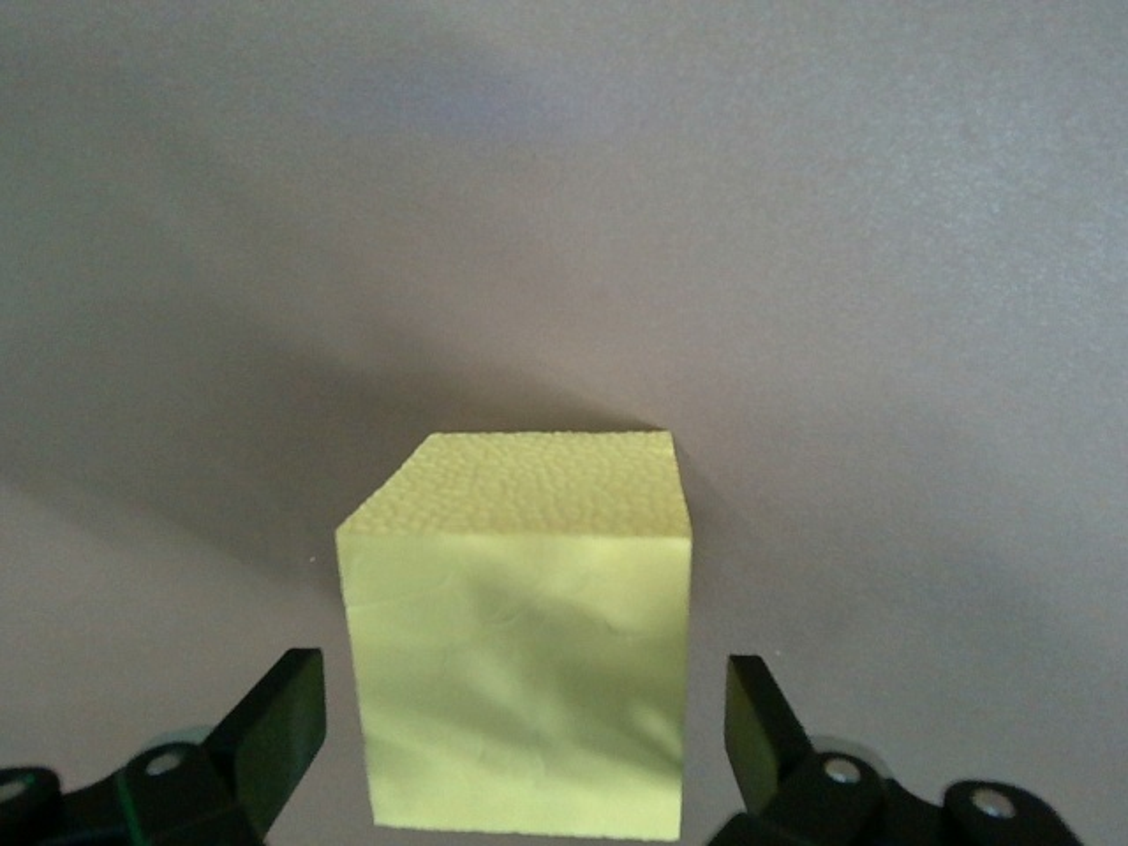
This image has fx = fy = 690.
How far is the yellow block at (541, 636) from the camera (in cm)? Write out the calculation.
Real size ≈ 5.7 cm
Opposite edges: (349, 636), (686, 636)
Size in pixels = 686 - 349 = 337 px
Distance = focal length * real size / size in pixels = 690 * 5.7 / 337 = 11.7 cm
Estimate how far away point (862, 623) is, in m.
0.180
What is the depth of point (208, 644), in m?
0.205
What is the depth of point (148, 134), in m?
0.150
